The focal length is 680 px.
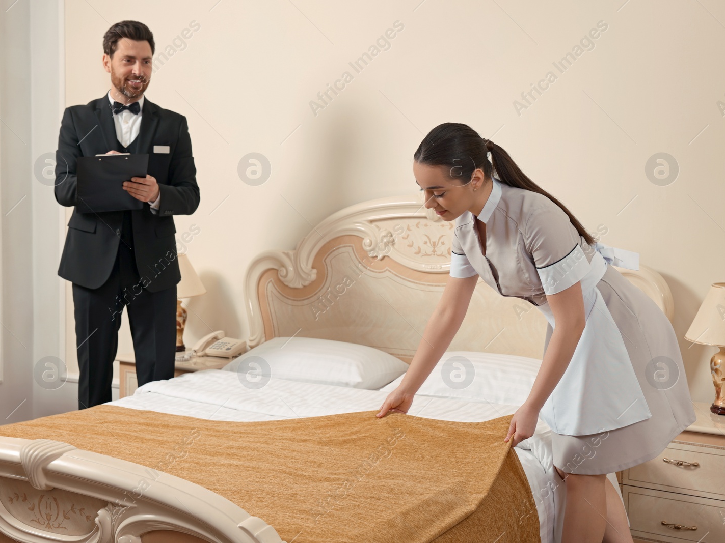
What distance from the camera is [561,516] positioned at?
69.1 inches

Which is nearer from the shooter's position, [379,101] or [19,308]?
[379,101]

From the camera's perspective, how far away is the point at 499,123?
2.87 meters

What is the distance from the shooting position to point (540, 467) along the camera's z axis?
1.80 metres

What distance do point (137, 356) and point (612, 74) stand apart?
222cm

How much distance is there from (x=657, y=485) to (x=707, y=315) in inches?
23.4

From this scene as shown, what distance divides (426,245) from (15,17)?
112 inches

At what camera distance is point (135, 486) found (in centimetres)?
115

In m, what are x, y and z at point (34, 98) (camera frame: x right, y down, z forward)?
(-1.96, -1.04, 4.02)

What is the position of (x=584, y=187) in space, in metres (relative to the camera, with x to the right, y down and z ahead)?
(0.89, -0.34, 2.72)

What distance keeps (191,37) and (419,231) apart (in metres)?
1.71

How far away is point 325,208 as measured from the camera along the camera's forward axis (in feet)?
10.8

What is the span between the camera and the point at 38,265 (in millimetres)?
4057

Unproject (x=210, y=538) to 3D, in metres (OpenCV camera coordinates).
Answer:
(-0.24, 0.43, 1.08)

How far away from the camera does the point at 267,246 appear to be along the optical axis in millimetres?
3441

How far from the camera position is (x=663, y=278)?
2.54m

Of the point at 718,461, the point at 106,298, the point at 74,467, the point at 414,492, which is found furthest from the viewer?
the point at 106,298

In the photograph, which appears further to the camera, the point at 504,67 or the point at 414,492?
the point at 504,67

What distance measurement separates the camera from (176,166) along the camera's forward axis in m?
2.83

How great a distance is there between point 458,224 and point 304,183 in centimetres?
176

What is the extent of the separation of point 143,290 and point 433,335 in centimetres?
143

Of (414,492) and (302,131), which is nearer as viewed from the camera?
(414,492)

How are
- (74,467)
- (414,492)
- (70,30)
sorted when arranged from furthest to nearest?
1. (70,30)
2. (414,492)
3. (74,467)
